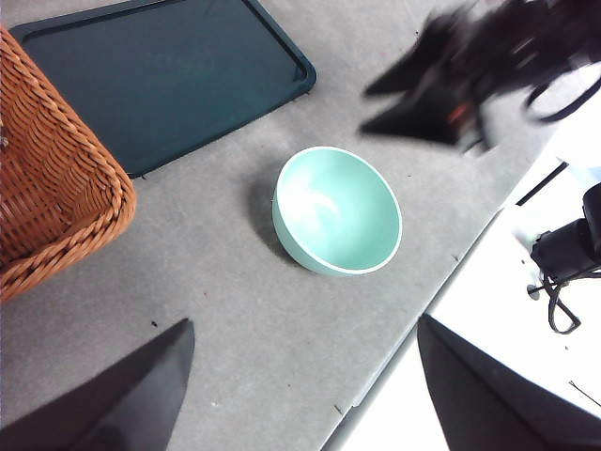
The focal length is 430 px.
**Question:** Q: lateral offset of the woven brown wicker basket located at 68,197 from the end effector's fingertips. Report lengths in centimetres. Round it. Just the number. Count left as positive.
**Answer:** +17

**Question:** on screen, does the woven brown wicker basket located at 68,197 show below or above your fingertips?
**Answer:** above

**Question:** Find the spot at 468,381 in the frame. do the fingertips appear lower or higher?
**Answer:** higher

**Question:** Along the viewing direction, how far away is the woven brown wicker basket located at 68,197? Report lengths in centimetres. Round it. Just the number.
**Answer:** 30

